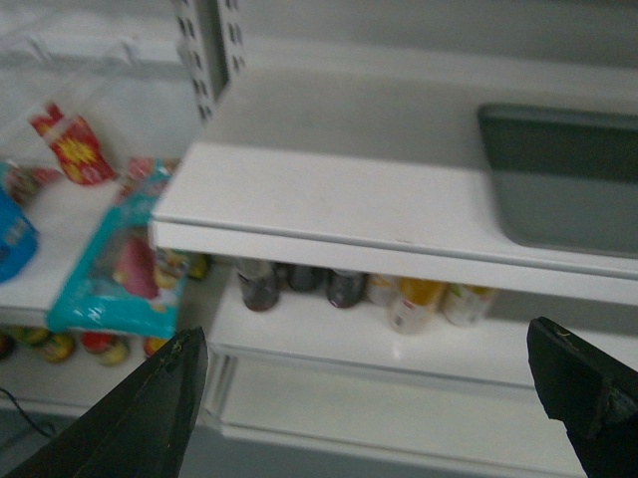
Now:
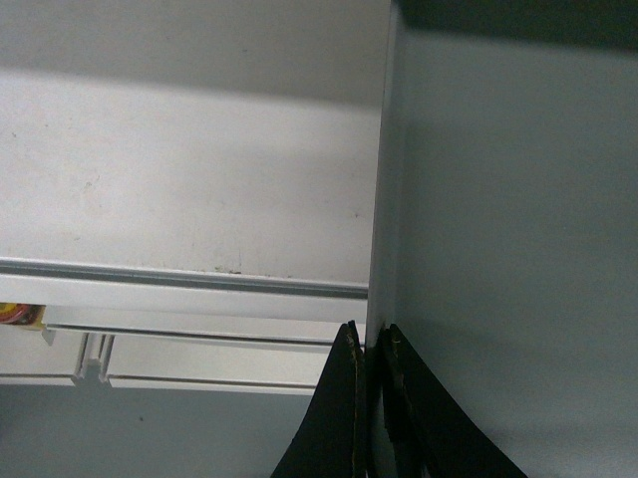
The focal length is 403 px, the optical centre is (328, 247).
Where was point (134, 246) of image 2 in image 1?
[351, 228]
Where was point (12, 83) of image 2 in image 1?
[279, 153]
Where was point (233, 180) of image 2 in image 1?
[401, 200]
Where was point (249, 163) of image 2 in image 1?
[408, 192]
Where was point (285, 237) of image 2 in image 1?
[433, 227]
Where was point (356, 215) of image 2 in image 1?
[472, 219]
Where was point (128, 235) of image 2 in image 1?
[347, 223]
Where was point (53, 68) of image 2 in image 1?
[299, 147]
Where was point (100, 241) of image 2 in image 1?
[332, 225]
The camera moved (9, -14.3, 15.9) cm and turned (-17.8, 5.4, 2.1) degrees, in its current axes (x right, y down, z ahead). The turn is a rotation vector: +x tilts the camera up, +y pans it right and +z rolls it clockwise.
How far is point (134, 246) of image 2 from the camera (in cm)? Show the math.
Same point in image 1: (351, 228)
Lens distortion: small
Corrected for the turn = (351, 228) rotated by (17.8, -5.4, -2.1) degrees = (310, 96)
Shift in x = 310 - 134 = 176 px
Pixels from centre = 310 - 328 = -18 px
Depth = (focal length * move right - pixels from centre * move ahead) / shift = (403 * 9 - (-18) * 15.9) / 176 = (3627 - (-286.2)) / 176 = 3913.2 / 176 = 22.2 cm
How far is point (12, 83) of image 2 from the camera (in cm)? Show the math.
Same point in image 1: (279, 153)
Lens distortion: small
Corrected for the turn = (279, 153) rotated by (17.8, -5.4, -2.1) degrees = (224, 5)
Shift in x = 224 - 12 = 212 px
Pixels from centre = 224 - 328 = -104 px
Depth = (focal length * move right - pixels from centre * move ahead) / shift = (403 * 9 - (-104) * 15.9) / 212 = (3627 - (-1653.6)) / 212 = 5280.6 / 212 = 24.9 cm
